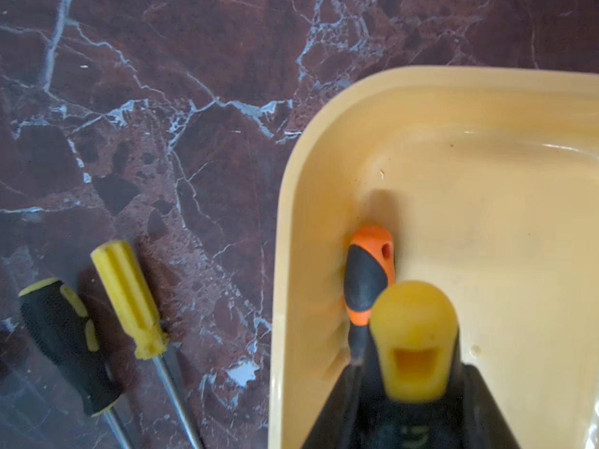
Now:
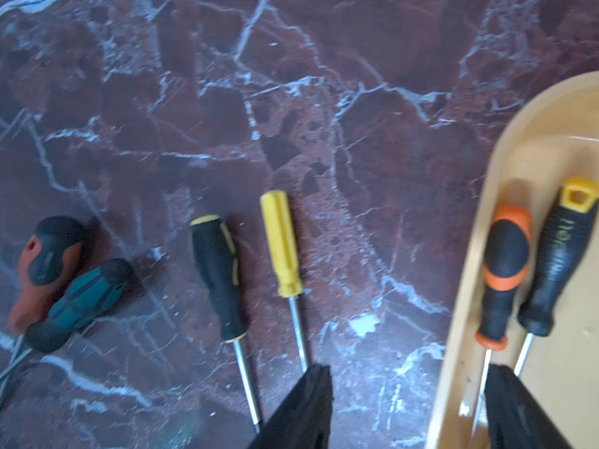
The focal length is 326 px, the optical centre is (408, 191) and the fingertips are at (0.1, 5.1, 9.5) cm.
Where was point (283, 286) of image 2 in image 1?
[140, 348]
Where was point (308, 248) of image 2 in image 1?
[169, 298]
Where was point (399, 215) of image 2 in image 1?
[259, 248]
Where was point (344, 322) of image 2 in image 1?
[222, 373]
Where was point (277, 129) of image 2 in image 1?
[109, 167]
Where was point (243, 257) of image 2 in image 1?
[101, 317]
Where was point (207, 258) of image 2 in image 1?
[43, 331]
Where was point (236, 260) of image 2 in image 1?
[90, 323]
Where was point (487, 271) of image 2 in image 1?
[346, 304]
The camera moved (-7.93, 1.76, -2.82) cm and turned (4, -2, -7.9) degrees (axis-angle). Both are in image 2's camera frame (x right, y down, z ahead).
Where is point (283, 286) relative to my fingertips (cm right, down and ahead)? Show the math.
Same point in image 1: (140, 348)
Lens distortion: small
Without the rotation = (140, 348) rotated by (-4, 2, 7.9) degrees = (130, 334)
Shift in x = 130 − 283 = -153 px
Pixels from centre = 130 − 408 = -278 px
Depth = (focal length × move right − pixels from centre × move ahead) / shift = (326 × (-7.93) − (-278) × (-2.82)) / (-153) = (-2585.18 − 783.96) / (-153) = -3369.14 / (-153) = 22.0 cm
Right of the camera ≈ -8.4 cm
Down from the camera ≈ 6.0 cm
From the fingertips = (right, down, depth) − fingertips = (-8.4, 6.0, 22.0) − (0.1, 5.1, 9.5) = (-8.5, 0.9, 12.5) cm
Between the fingers? no
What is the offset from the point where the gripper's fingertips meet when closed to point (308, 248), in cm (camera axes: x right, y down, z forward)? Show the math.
Same point in image 1: (169, 298)
Lens distortion: small
Without the rotation = (169, 298) rotated by (-4, 2, 7.9) degrees = (167, 287)
Shift in x = 167 − 308 = -141 px
Pixels from centre = 167 − 408 = -241 px
Depth = (focal length × move right − pixels from centre × move ahead) / shift = (326 × (-7.93) − (-241) × (-2.82)) / (-141) = (-2585.18 − 679.62) / (-141) = -3264.8 / (-141) = 23.2 cm
Right of the camera ≈ -7.1 cm
Down from the camera ≈ 3.8 cm
From the fingertips = (right, down, depth) − fingertips = (-7.1, 3.8, 23.2) − (0.1, 5.1, 9.5) = (-7.2, -1.3, 13.7) cm
Between the fingers? no
